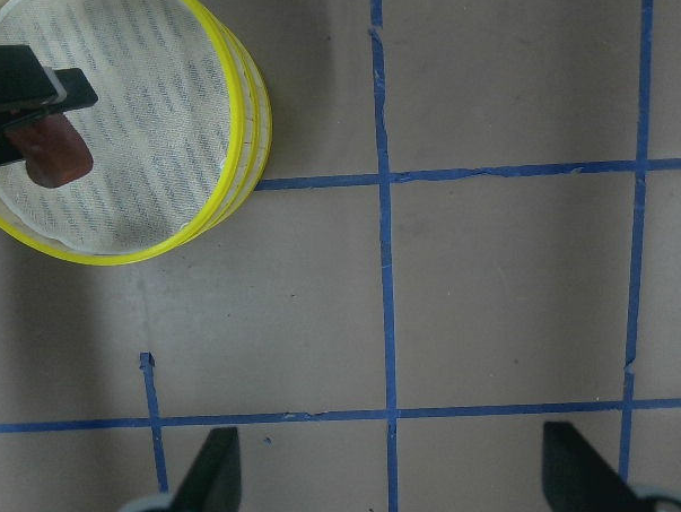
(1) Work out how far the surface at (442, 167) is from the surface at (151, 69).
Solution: 0.258m
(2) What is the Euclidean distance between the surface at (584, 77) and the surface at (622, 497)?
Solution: 0.439m
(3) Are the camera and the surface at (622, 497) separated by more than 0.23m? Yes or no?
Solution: No
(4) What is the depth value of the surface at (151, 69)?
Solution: 0.394m
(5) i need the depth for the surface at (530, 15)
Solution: 0.453m
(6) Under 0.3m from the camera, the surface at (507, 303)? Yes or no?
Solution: No
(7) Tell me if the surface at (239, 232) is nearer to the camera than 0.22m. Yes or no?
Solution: No
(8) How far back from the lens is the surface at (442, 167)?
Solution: 0.484m
